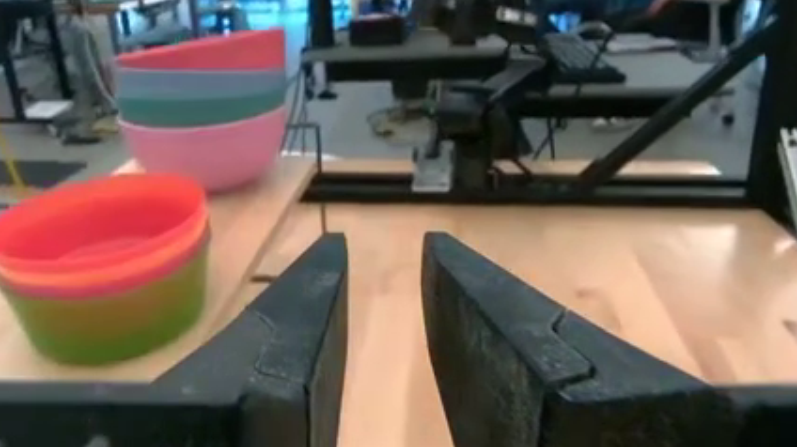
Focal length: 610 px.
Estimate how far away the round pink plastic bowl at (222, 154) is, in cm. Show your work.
Actual size ≈ 12.1 cm
Opposite edges: (135, 160), (279, 145)
Size in pixels = √((279 - 135)² + (160 - 145)²) = 145 px
Distance = focal length · actual size / size in pixels = 610 · 12.1 / 145 = 50.9 cm
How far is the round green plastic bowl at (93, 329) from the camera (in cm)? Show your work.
Actual size ≈ 9.4 cm
Opposite edges: (23, 326), (203, 294)
Size in pixels = √((203 - 23)² + (326 - 294)²) = 183 px
Distance = focal length · actual size / size in pixels = 610 · 9.4 / 183 = 31.3 cm
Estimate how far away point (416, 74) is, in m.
1.146
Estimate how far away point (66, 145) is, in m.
3.910
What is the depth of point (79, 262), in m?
0.297
